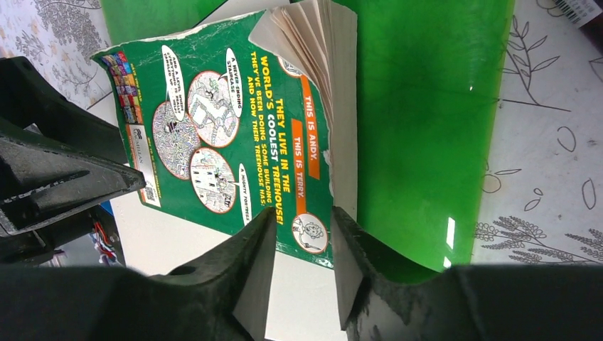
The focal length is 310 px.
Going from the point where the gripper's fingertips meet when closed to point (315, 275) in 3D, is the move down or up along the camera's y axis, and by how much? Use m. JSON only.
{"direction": "down", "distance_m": 0.048}

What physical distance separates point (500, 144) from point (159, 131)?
0.21m

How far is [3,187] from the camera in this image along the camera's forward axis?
18.9 cm

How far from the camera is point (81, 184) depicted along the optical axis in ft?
0.68

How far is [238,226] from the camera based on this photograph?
7.71 inches

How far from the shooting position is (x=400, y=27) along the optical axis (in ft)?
0.46

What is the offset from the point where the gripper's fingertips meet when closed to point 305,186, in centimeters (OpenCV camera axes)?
(0.1, -1.2, 0.7)

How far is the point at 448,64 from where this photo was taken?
135 millimetres

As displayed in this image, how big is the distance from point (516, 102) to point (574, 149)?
28 mm

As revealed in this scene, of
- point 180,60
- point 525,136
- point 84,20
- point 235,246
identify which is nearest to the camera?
point 235,246

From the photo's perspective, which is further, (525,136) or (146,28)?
(146,28)

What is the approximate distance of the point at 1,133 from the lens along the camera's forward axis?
0.18 meters

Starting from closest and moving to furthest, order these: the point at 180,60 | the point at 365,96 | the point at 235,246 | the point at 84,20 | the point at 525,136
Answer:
the point at 235,246
the point at 525,136
the point at 365,96
the point at 180,60
the point at 84,20

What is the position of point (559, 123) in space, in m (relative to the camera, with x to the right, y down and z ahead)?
(0.102, -0.020, 0.121)

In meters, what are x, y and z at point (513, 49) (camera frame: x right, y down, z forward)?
(0.083, -0.050, 0.121)

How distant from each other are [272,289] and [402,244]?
10.1 cm

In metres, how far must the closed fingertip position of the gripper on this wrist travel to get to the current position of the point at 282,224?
0.03

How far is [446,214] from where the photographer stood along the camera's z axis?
158mm

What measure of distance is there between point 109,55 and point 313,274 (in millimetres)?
214

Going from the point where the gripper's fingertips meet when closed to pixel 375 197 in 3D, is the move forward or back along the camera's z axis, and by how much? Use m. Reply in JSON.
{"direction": "forward", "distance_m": 0.030}

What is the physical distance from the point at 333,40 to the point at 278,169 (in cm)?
6.8

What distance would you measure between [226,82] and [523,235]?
6.55 inches

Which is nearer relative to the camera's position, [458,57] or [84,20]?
[458,57]

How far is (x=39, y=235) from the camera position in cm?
40.4

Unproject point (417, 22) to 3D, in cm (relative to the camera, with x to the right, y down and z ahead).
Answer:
(5.1, -6.8, 13.6)

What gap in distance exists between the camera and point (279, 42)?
0.14 meters

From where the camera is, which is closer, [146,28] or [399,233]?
[399,233]
